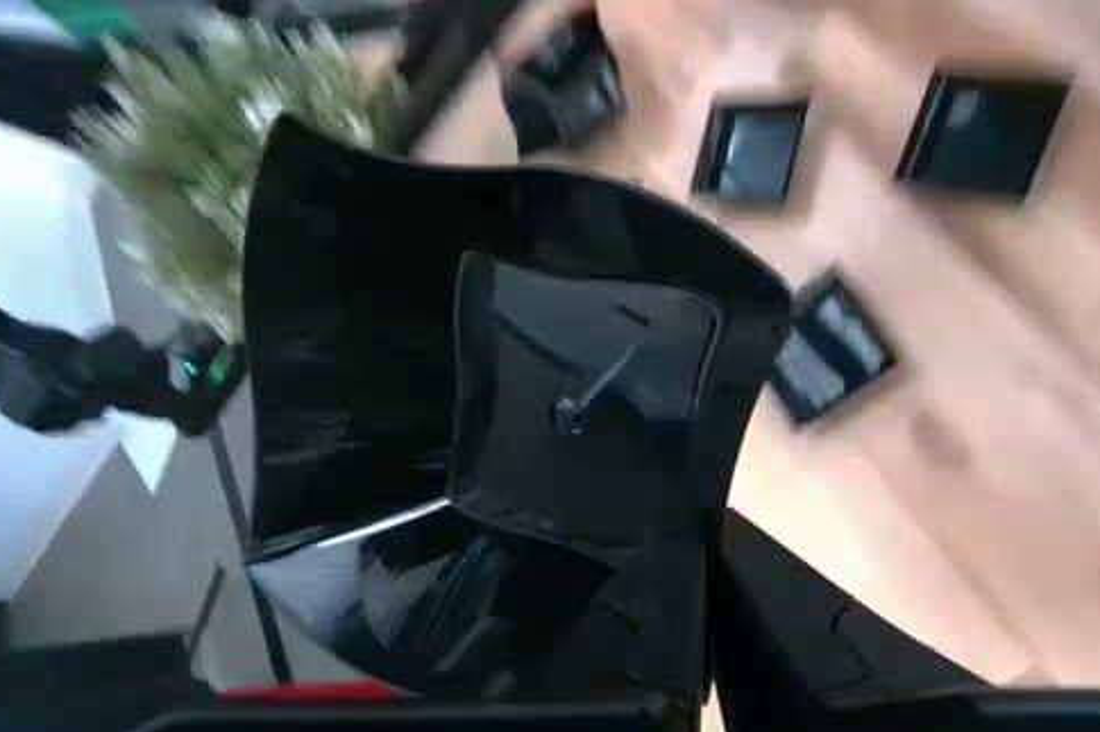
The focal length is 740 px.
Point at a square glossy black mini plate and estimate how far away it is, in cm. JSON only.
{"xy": [985, 121], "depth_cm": 34.0}
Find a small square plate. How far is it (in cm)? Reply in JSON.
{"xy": [835, 359], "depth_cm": 36.7}
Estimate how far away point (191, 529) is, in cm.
235.1
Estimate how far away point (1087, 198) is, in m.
0.321
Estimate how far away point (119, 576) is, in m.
2.596
